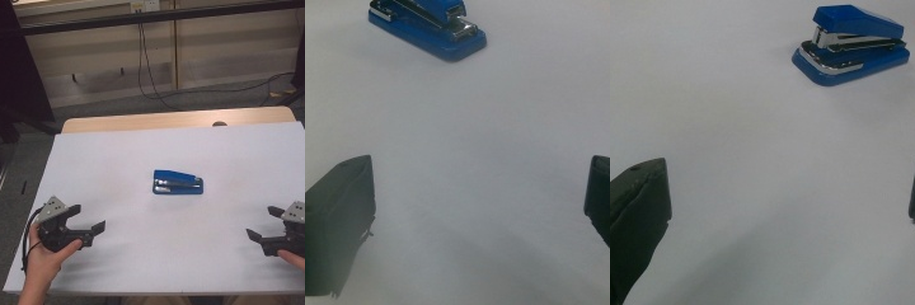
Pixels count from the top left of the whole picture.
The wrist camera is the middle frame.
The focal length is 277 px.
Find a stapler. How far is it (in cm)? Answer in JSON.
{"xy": [431, 24], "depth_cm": 24.3}
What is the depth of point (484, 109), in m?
0.195
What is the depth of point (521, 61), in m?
0.235
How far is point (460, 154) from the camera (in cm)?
16.9
